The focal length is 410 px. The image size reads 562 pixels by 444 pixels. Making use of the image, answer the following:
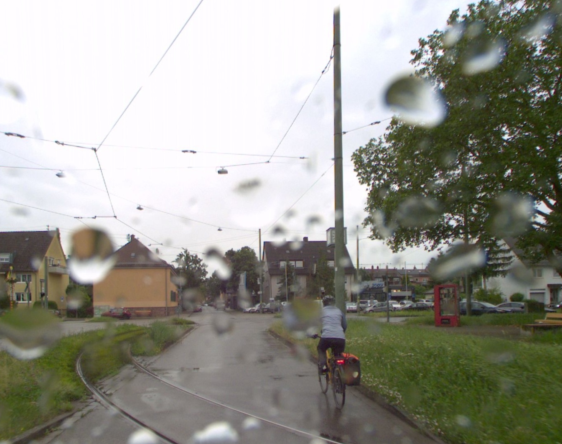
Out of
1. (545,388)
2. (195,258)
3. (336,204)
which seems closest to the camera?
(545,388)

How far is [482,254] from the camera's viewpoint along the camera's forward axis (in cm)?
6178

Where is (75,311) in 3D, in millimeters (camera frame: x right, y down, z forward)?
(-26921, 11239, 48578)

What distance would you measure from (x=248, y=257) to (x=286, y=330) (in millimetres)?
56027

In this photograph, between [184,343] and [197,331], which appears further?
[197,331]

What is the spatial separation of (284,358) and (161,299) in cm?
4467

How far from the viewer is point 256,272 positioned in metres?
70.9

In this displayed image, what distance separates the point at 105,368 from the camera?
331 inches

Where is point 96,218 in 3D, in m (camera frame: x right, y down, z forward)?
(-8.27, -0.23, 17.41)

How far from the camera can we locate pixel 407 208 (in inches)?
914

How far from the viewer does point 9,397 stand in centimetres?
492

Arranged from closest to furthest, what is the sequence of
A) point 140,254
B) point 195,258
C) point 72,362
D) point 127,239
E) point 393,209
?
point 72,362
point 393,209
point 140,254
point 127,239
point 195,258

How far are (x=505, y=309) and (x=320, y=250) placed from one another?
44.7 m

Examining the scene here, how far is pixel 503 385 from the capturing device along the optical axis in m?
5.30

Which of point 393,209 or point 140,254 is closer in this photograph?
point 393,209

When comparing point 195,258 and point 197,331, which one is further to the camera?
point 195,258

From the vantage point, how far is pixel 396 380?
6460mm

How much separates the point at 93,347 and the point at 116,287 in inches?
1642

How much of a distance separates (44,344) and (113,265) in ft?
140

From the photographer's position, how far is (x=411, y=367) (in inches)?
259

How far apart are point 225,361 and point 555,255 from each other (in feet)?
73.5

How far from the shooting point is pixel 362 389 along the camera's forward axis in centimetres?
550

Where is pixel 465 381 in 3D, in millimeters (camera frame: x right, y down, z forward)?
(2600, 2268, 5930)
